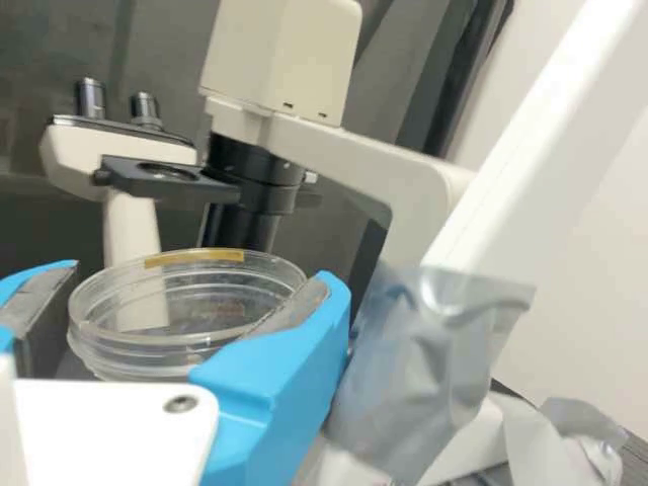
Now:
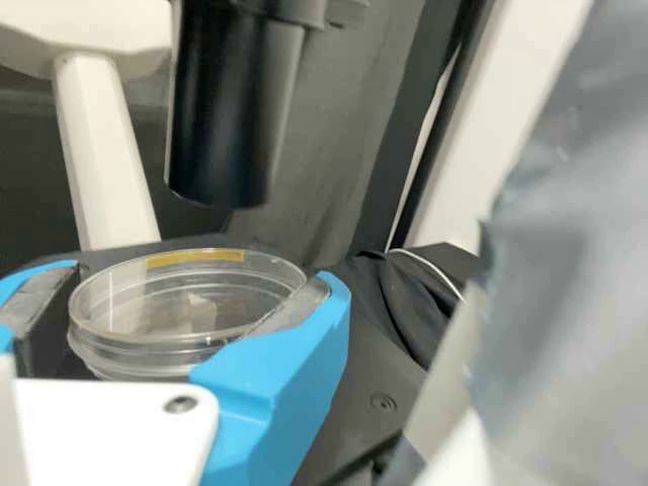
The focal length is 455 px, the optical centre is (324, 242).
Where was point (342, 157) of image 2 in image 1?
[326, 246]
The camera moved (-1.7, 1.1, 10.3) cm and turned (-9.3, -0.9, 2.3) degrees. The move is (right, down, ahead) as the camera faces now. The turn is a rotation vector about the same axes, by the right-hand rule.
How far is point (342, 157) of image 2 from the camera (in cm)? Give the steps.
Same point in image 1: (326, 246)
Lens distortion: small
With the camera's turn undone = (326, 246) rotated by (9.3, 0.9, -2.3) degrees = (332, 171)
Parallax in y = 171 - 157 = 14 px
Pixels from centre = 171 - 242 = -71 px
Depth = (focal length * move down - pixels from centre * move ahead) / parallax = (455 * 1.1 - (-71) * 10.3) / 14 = (500.5 - (-731.3)) / 14 = 1231.8 / 14 = 88.0 cm
